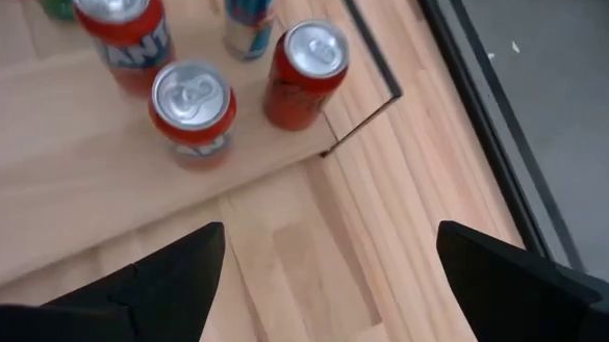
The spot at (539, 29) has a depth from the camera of 178.0 centimetres.
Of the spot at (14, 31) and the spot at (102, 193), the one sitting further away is the spot at (14, 31).
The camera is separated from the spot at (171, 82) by 24.5 centimetres.
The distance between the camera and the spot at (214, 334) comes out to 36.3 centimetres.
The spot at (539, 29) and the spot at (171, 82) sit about 215.2 centimetres from each other.
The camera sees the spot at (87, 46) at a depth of 39.6 centimetres.
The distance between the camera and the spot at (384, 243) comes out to 43.4 centimetres.
